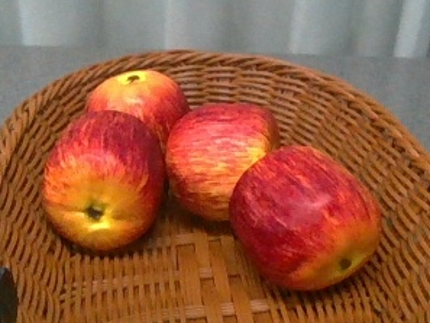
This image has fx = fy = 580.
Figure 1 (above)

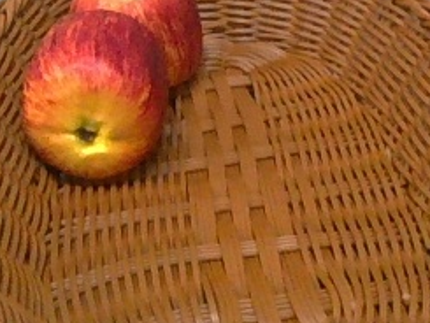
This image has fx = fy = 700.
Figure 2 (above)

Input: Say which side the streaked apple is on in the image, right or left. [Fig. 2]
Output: Left.
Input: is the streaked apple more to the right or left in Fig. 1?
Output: Right.
